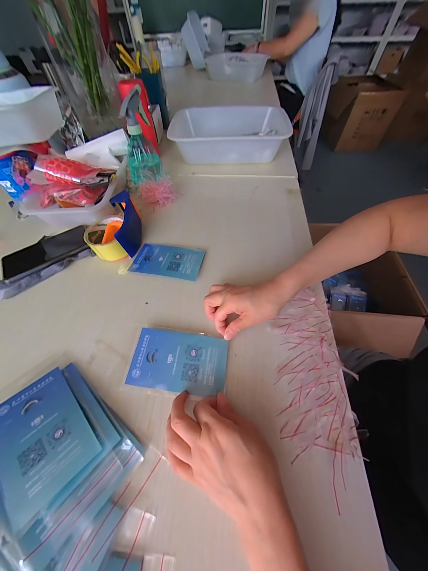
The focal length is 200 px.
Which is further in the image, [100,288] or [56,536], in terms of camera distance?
[100,288]

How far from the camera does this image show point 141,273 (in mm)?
371

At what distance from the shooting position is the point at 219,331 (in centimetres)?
30.2

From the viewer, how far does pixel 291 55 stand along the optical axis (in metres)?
1.340

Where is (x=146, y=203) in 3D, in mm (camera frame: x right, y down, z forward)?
(-164, -198, 478)

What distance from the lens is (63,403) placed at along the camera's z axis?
0.252m

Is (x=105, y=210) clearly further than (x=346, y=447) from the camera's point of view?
Yes

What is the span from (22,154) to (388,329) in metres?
1.161

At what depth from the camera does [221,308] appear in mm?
288

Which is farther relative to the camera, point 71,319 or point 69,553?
point 71,319

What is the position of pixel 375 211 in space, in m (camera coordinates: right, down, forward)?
(0.236, -0.107, 0.290)

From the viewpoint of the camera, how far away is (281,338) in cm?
30.3

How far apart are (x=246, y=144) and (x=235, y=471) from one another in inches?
25.48

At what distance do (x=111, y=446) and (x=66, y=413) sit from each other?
2.84 inches

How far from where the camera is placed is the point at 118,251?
1.254 feet

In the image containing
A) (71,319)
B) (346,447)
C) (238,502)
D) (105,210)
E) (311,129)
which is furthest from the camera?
(311,129)

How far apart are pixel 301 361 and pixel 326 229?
36.55 inches

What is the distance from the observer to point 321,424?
24.2 cm

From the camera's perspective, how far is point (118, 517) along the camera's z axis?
201mm

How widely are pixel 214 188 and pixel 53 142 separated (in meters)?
0.498

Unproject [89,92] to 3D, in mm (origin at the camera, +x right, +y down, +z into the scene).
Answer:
(-300, -462, 476)

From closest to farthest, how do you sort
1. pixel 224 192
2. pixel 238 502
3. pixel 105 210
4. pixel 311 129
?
pixel 238 502 < pixel 105 210 < pixel 224 192 < pixel 311 129

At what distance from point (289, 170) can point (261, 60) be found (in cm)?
105.7
